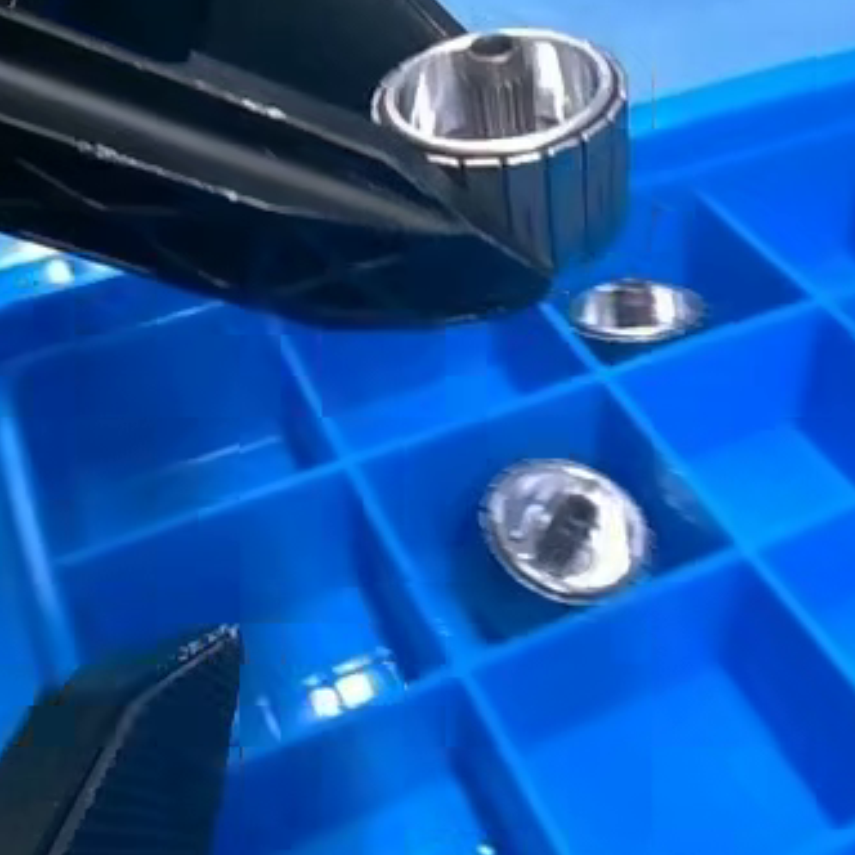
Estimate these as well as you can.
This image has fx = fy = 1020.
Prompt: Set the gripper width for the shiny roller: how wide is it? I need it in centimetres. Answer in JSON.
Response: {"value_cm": 3.4}

